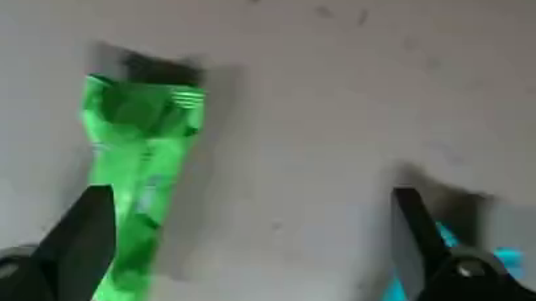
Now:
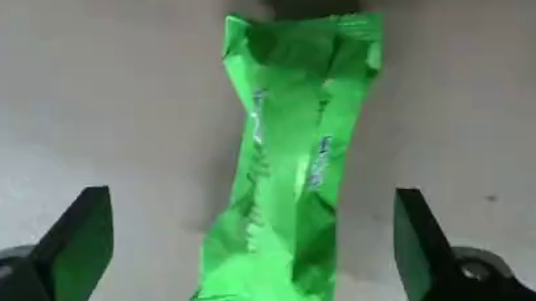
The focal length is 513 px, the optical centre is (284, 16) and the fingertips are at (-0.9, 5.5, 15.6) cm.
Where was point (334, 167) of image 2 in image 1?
[162, 195]
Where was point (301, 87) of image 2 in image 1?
[131, 143]
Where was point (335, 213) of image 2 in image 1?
[159, 229]
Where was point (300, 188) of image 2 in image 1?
[124, 213]
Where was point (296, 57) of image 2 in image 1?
[133, 117]
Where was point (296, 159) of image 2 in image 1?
[120, 194]
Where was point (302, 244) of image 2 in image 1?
[124, 254]
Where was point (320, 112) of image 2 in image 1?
[143, 161]
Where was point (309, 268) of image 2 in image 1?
[125, 271]
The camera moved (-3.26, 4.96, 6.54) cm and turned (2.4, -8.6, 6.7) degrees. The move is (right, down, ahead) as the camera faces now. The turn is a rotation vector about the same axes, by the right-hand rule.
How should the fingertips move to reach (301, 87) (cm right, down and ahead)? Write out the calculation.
In image 1: (131, 143)
Lens distortion: small
With the camera's turn undone = (131, 143) rotated by (-2.4, 8.6, -6.7) degrees = (227, 174)
Shift in y = 174 - 87 = 87 px
Pixels from centre = 174 - 16 = 158 px
Depth = (focal length * move down - pixels from centre * move ahead) / shift = (513 * 4.96 - 158 * 6.54) / 87 = (2544.48 - 1033.32) / 87 = 1511.16 / 87 = 17.4 cm
Right of the camera = (x - centre x) * depth / focal length = (301 - 284) * 17.4 / 513 = 0.6 cm
Down from the camera = (y - centre y) * depth / focal length = (87 - 16) * 17.4 / 513 = 2.4 cm
Offset = (right, down, depth) - fingertips = (0.6, 2.4, 17.4) - (-0.9, 5.5, 15.6) = (1.5, -3.1, 1.8) cm
Between the fingers? no
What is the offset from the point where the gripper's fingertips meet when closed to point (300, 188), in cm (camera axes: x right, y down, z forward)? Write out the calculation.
In image 1: (124, 213)
Lens distortion: small
With the camera's turn undone = (124, 213) rotated by (-2.4, 8.6, -6.7) degrees = (228, 244)
Shift in x = 228 - 300 = -72 px
Pixels from centre = 228 - 284 = -56 px
Depth = (focal length * move right - pixels from centre * move ahead) / shift = (513 * (-3.26) - (-56) * 6.54) / (-72) = (-1672.38 - (-366.24)) / (-72) = -1306.14 / (-72) = 18.1 cm
Right of the camera = (x - centre x) * depth / focal length = (300 - 284) * 18.1 / 513 = 0.6 cm
Down from the camera = (y - centre y) * depth / focal length = (188 - 16) * 18.1 / 513 = 6.1 cm
Offset = (right, down, depth) - fingertips = (0.6, 6.1, 18.1) - (-0.9, 5.5, 15.6) = (1.5, 0.6, 2.5) cm
Between the fingers? no
